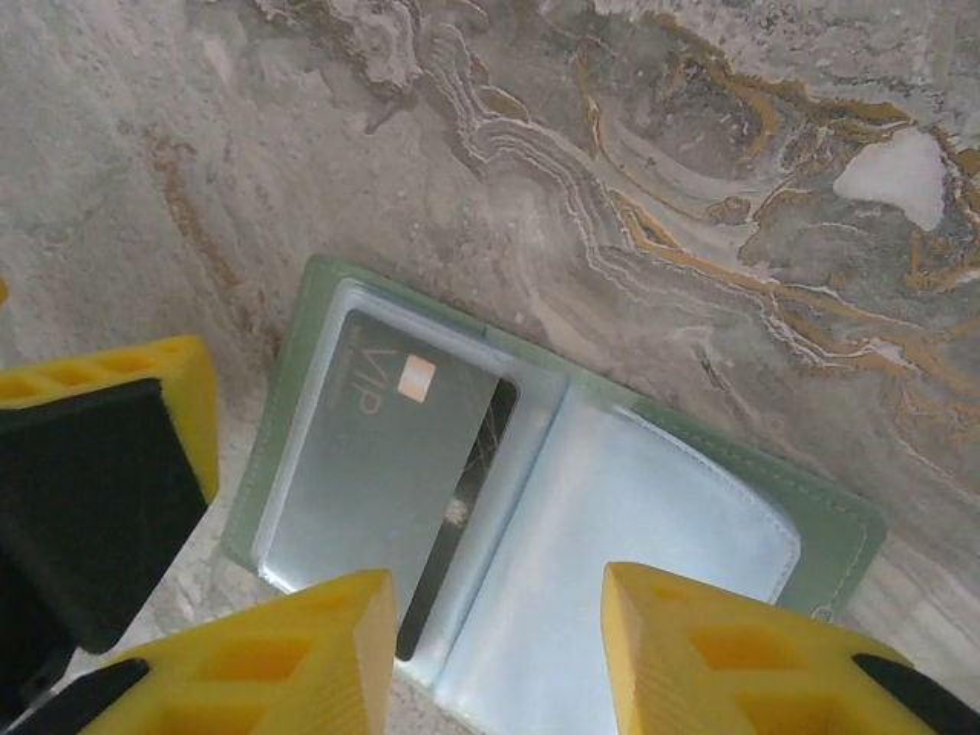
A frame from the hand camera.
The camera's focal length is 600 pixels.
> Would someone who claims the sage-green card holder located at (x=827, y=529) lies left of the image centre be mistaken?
yes
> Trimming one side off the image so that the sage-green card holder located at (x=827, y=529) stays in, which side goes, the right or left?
left
